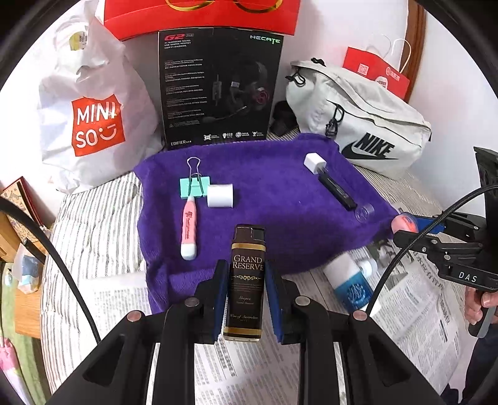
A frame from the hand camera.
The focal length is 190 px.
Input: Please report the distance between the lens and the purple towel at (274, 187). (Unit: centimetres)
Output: 28.4
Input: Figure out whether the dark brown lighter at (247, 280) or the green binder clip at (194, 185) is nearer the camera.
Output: dark brown lighter
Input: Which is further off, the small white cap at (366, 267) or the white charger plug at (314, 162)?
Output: white charger plug
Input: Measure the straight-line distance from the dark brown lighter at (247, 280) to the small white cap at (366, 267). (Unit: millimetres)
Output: 158
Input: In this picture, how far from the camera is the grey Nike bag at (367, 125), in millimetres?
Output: 294
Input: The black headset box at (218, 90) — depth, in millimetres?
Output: 277
